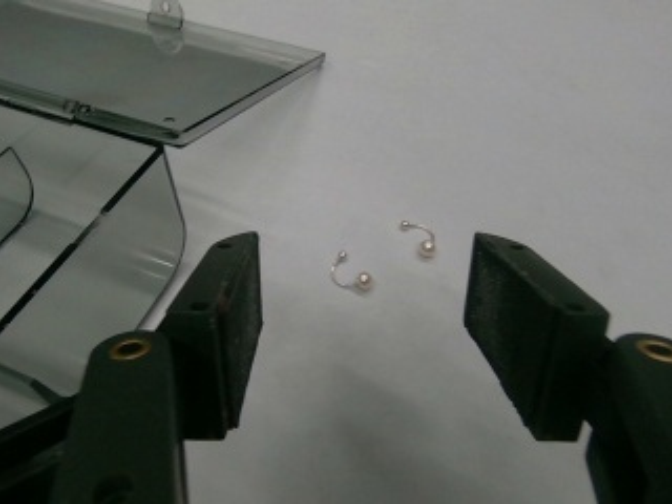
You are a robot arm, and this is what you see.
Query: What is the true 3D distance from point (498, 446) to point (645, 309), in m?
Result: 0.072
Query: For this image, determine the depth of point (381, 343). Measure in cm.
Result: 13.6
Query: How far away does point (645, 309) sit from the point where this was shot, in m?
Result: 0.148
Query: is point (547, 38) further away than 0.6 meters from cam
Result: nope
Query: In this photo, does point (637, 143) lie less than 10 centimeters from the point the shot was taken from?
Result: nope
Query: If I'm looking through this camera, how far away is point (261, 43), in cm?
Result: 23.2
